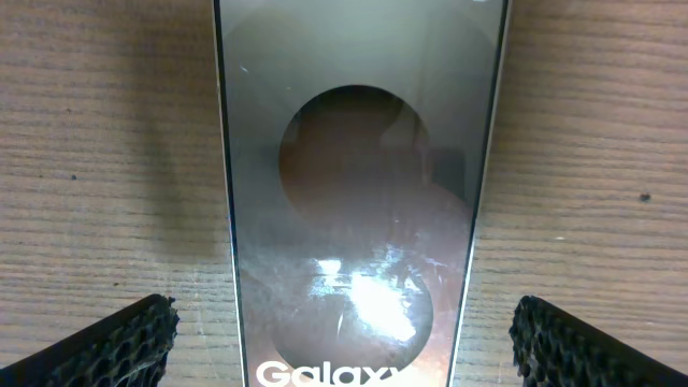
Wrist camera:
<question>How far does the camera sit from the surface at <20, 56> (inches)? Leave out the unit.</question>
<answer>3.9</answer>
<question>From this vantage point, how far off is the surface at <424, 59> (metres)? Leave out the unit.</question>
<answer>0.096</answer>
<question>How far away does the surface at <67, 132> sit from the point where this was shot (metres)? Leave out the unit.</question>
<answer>0.106</answer>
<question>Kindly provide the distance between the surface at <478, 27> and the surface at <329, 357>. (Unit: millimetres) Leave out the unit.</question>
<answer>116</answer>
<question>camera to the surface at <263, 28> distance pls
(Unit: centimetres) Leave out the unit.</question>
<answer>9.2</answer>
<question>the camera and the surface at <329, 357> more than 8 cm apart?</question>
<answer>Yep</answer>
